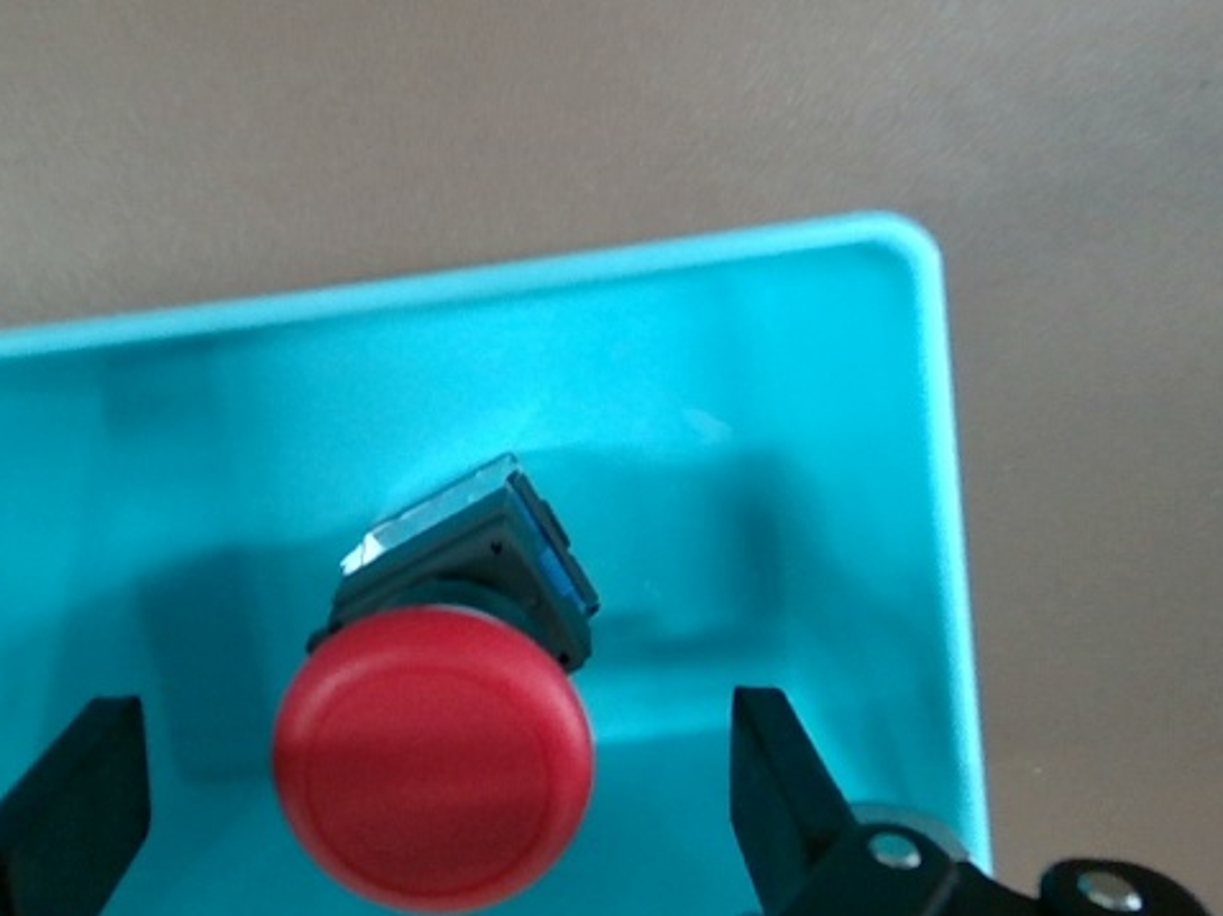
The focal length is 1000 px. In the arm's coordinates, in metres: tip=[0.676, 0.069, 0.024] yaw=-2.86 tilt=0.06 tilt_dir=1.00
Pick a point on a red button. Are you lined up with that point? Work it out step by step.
Red button: at (433, 753)
Going straight down, the gripper lands at: (444, 716)
Gap right in the image ~ 0.005 m
Gap up in the image ~ 0.021 m, ignoring height (the point only appears below the landing spot because of the viewpoint)
Image right, in the arm's axes = (cos(yaw), sin(yaw)) = (cos(-2.86), sin(-2.86)) = (-0.961, -0.278)
Image up, in the arm's axes = (-sin(yaw), cos(yaw)) = (0.278, -0.961)
Move = gap right * image right + gap up * image up = 0.005 * (-0.961, -0.278) + 0.021 * (0.278, -0.961) = (0.001, -0.022) m
Goal = tip + move = (0.676, 0.069) + (0.001, -0.022) = (0.677, 0.047) m
Length of the move = sqrt(0.001**2 + (-0.022)**2) = 0.022 m
Lined up (within 0.02 m)? 0.022 >= 0.02, so no
